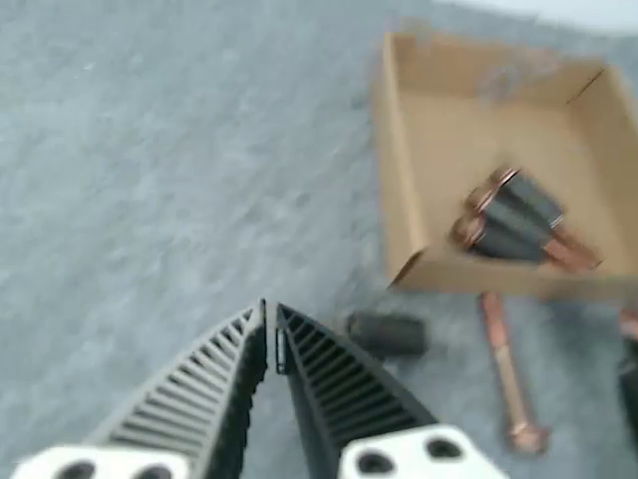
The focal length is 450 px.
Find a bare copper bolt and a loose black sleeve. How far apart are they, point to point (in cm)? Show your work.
Bare copper bolt: pixel (506, 373), depth ≈ 18.7 cm
Loose black sleeve: pixel (390, 334), depth ≈ 17.3 cm
Difference across the image ≈ 5.4 cm
Depth difference = 18.7 - 17.3 = 1.4 cm
Distance = √(difference across the image² + depth difference²) = √(5.4² + 1.4²) = 5.6 cm
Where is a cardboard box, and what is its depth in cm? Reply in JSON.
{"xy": [394, 160], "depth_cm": 19.9}
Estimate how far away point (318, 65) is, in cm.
23.7
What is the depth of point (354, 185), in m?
0.213
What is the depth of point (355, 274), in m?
0.197
